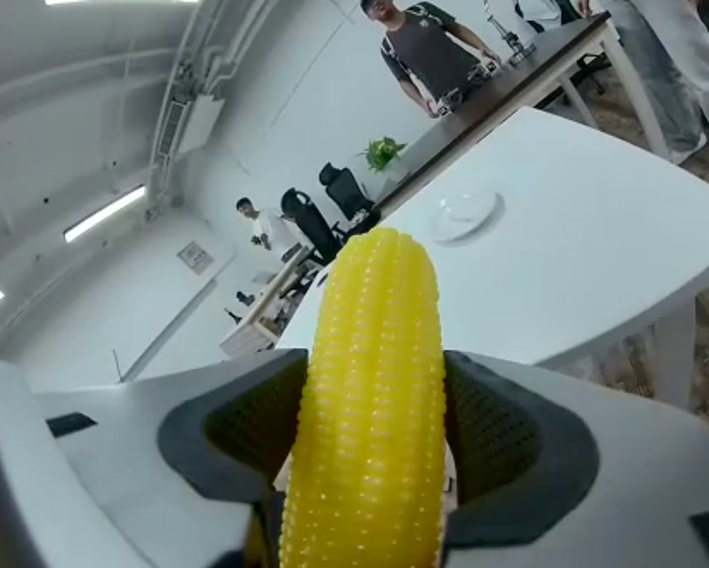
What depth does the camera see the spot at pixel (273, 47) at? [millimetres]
around 2356 millimetres
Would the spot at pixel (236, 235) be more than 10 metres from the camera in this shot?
nope
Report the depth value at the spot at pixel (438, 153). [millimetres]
around 897 millimetres
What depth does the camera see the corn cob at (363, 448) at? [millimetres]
around 81 millimetres
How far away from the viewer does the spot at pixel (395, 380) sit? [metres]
around 0.089 metres
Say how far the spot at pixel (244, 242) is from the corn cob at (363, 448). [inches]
around 222.3 inches
